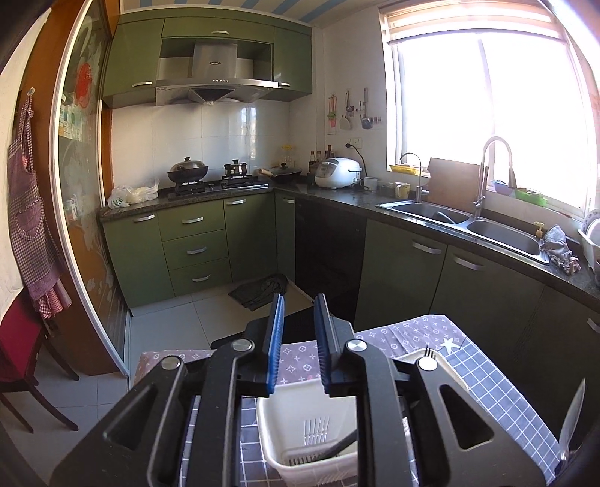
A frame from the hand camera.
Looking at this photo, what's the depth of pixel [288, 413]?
Somewhere near 138 mm.
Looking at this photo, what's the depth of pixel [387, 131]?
Somewhere near 1375 mm.
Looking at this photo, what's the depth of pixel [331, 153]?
Somewhere near 1775 mm.
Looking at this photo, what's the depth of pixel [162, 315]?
Somewhere near 1436 mm.
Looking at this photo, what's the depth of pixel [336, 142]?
Somewhere near 1781 mm.
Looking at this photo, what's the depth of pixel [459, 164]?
Somewhere near 1024 mm.
